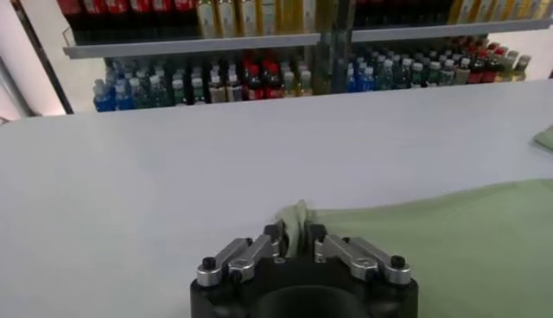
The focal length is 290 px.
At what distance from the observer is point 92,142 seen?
13.62 inches

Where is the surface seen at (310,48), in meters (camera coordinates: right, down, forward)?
(0.149, -0.504, 1.252)

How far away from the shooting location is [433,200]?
260 mm

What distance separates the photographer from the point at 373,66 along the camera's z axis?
1.23 metres

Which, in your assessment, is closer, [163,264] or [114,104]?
[163,264]

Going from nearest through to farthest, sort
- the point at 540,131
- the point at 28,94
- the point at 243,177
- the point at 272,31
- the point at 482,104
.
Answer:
the point at 243,177
the point at 540,131
the point at 482,104
the point at 272,31
the point at 28,94

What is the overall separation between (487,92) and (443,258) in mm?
356

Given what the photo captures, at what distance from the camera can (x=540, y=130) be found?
35.7cm

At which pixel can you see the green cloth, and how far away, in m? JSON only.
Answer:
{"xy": [467, 233], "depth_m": 0.232}

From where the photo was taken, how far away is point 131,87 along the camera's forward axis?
104.9cm

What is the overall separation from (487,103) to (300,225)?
36.5 centimetres

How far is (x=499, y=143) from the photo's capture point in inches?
13.15

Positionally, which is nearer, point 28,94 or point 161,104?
point 161,104

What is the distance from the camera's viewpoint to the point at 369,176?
0.29 meters

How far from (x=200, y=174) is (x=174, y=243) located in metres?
0.09

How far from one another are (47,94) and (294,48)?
144.1 cm

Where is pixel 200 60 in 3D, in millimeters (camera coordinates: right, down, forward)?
(-336, -453, 1247)

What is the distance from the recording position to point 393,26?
107.8 centimetres
